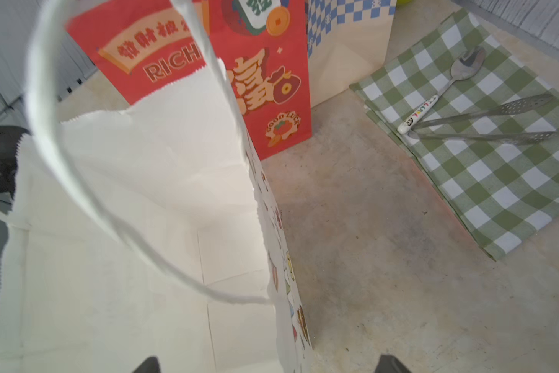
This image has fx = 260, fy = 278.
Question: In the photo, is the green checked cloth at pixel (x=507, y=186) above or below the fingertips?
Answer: Above.

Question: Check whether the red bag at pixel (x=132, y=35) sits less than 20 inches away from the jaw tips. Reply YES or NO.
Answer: YES.

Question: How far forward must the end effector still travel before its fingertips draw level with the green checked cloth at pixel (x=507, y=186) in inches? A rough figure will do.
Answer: 11

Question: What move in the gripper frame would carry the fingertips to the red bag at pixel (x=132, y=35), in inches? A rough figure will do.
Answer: left 5, up 5, forward 8

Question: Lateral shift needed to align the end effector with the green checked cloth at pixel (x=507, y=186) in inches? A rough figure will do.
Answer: right 13

